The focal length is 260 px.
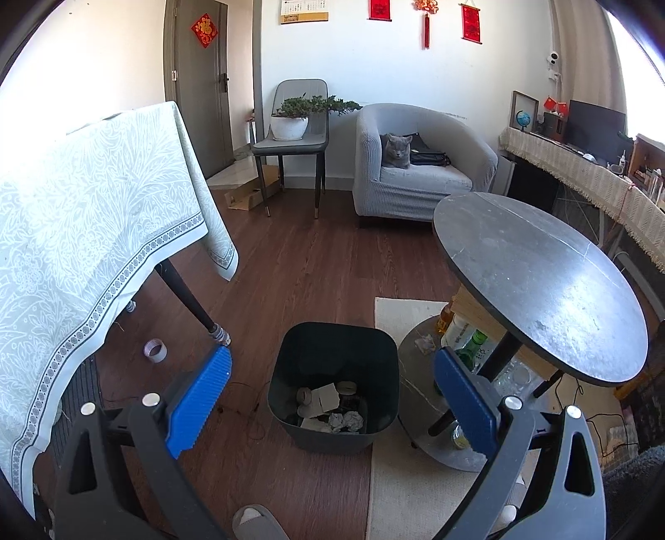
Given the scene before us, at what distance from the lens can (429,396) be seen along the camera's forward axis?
522 millimetres

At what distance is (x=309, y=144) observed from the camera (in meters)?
1.214

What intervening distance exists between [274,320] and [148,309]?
0.590m

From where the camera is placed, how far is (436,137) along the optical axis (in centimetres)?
129.1

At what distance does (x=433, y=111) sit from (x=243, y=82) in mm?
2269

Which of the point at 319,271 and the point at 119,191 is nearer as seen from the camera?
the point at 119,191

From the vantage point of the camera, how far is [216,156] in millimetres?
2270

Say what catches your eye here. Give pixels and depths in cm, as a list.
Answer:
- bin (334, 386): 63.4 cm

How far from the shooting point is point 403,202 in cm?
117.0

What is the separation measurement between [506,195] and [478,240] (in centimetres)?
152.0

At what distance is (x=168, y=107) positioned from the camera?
31.6 centimetres

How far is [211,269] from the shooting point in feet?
3.599

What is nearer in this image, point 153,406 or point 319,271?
point 153,406

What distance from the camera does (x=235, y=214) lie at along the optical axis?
1.528 metres

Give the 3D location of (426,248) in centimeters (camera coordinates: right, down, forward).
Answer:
(49.5, -13.8, 124.3)

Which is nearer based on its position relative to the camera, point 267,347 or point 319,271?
point 267,347

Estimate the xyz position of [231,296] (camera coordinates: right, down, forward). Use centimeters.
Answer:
(-39.6, 8.5, 96.8)

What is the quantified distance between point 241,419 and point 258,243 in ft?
2.873
